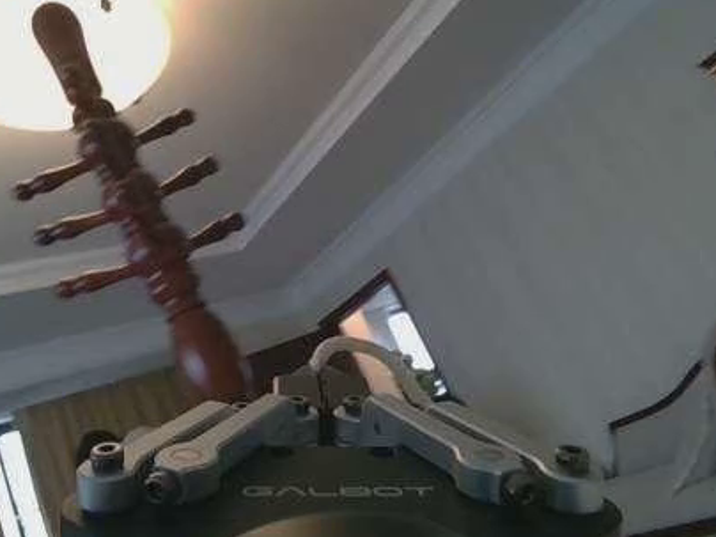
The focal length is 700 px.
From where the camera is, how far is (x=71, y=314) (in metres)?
3.901

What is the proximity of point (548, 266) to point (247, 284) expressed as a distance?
2076 millimetres

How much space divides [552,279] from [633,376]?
632 mm

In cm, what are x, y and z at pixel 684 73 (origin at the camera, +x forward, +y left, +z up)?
(325.4, -147.4, 89.0)

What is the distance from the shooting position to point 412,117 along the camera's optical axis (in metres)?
3.641

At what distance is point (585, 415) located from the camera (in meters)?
3.930

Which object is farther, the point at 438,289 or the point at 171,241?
the point at 438,289

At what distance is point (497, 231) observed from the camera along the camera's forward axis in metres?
4.118

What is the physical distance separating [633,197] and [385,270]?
1770mm

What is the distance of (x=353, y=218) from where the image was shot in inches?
183.66

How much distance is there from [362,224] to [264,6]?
2.348 metres

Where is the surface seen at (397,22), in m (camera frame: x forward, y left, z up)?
(2.993, -0.172, 1.076)

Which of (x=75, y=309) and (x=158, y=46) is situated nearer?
(x=158, y=46)

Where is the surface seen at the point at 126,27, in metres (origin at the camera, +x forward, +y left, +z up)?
(1.683, 0.589, 0.617)

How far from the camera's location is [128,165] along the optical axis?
890 millimetres

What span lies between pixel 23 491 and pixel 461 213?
3.338 meters

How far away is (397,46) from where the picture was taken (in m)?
3.075

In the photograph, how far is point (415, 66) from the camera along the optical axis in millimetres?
3178

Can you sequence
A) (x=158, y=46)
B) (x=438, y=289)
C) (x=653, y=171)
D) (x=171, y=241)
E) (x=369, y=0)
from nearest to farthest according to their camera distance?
(x=171, y=241) < (x=158, y=46) < (x=369, y=0) < (x=653, y=171) < (x=438, y=289)

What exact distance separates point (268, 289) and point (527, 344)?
2000 millimetres

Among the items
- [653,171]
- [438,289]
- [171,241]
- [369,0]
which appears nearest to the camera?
[171,241]

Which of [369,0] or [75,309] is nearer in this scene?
[369,0]

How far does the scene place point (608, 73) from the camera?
349.0cm
